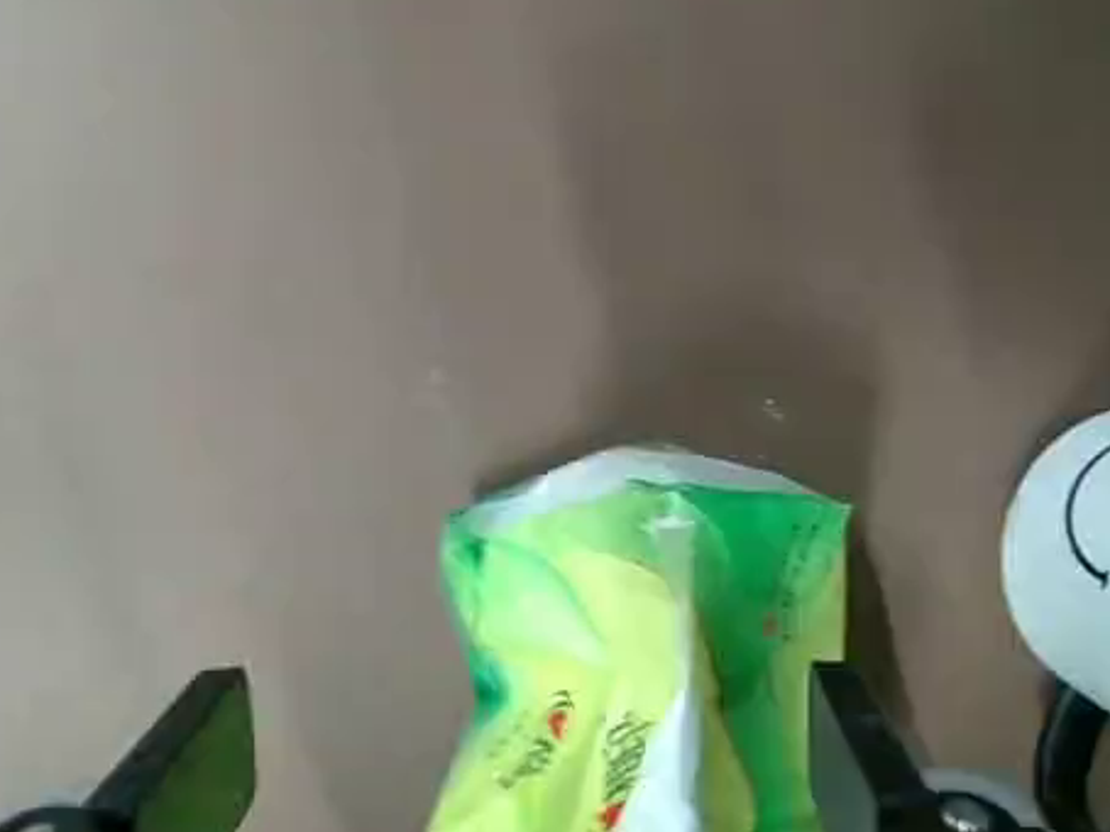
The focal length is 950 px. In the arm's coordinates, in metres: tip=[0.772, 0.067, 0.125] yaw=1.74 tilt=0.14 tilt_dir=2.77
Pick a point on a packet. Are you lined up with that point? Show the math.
Packet: pixel (649, 681)
Going straight down, the gripper lands at: (535, 582)
Error right in the picture: about 0.024 m
Error up in the picture: about -0.016 m
Picture right, in the arm's axes = (cos(yaw), sin(yaw)) = (cos(1.74), sin(1.74)) = (-0.168, 0.986)
Picture up, in the arm's axes = (-sin(yaw), cos(yaw)) = (-0.986, -0.168)
Move = error right * picture right + error up * picture up = 0.024 * (-0.168, 0.986) + (-0.016) * (-0.986, -0.168) = (0.012, 0.026) m
Target = tip + move = (0.772, 0.067) + (0.012, 0.026) = (0.784, 0.093) m
Length of the move = sqrt(0.012^2 + 0.026^2) = 0.029 m
Lined up (within 0.02 m)? 0.029 >= 0.02, so no
